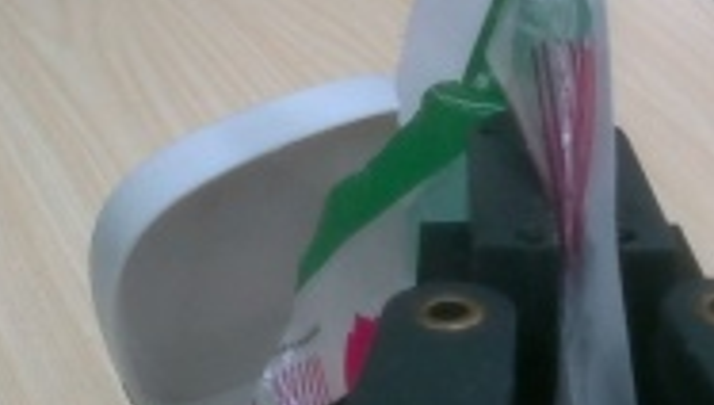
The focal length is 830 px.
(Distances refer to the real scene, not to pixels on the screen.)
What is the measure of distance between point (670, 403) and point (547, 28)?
0.043 m

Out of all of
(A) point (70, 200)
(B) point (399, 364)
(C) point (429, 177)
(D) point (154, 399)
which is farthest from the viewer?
(A) point (70, 200)

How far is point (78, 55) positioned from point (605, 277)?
387 mm

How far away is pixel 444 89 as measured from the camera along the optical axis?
0.113m

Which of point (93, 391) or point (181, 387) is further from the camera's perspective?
point (93, 391)

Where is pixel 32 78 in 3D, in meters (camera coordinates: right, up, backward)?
(-0.151, 0.060, -0.410)

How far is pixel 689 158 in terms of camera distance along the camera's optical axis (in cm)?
39.9

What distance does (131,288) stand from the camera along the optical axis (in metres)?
0.142

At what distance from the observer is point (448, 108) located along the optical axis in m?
0.112

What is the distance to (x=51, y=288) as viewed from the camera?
0.335 metres

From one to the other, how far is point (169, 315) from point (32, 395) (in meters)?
0.177

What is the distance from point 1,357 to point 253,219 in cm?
20.5

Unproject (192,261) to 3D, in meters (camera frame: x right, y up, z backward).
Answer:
(-0.027, -0.010, -0.147)

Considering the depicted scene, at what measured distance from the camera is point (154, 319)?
0.152 m

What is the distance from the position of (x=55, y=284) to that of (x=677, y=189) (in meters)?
0.273

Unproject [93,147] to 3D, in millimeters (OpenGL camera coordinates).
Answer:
(-115, 26, -384)

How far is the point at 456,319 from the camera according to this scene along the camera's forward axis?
0.072 metres

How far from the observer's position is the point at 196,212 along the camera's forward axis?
0.139 m

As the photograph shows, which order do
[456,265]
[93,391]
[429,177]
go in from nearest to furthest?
[456,265], [429,177], [93,391]

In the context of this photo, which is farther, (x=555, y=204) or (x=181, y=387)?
(x=181, y=387)

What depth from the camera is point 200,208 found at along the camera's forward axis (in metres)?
0.139

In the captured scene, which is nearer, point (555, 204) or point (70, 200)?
point (555, 204)

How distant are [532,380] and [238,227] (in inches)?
3.11
